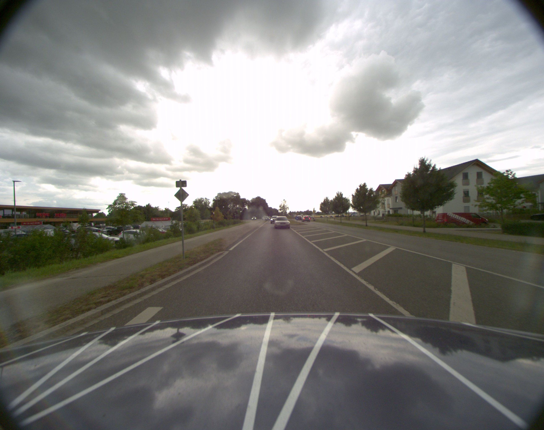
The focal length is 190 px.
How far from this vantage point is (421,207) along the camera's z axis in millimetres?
17477

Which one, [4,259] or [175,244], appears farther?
[175,244]

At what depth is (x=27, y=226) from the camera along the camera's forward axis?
93.4 ft

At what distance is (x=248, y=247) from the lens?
32.6 feet

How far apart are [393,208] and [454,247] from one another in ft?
134

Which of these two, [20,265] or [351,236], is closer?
[20,265]

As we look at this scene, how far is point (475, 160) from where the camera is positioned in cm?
3142

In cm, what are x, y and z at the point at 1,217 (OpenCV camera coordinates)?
(-6524, 16, 4599)

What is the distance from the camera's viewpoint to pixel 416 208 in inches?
694

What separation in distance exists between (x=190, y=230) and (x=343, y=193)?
1261 inches

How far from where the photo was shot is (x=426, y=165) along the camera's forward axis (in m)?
17.4

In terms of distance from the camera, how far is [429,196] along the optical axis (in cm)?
1662

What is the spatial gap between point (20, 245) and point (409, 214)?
148 ft

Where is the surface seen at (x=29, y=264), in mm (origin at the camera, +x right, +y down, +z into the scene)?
(-10346, 2003, 8112)

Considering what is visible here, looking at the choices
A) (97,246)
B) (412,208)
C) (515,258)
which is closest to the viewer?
(515,258)

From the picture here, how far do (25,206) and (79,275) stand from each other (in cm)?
8128

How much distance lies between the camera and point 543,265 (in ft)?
19.0

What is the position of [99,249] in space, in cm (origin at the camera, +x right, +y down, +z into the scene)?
(-1113, 210, 1226)

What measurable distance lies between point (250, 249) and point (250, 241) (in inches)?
116

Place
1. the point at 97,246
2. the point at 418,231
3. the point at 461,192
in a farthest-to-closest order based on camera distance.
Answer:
the point at 461,192 > the point at 418,231 > the point at 97,246

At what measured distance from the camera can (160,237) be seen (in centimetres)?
1848

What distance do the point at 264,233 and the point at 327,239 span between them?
617 centimetres
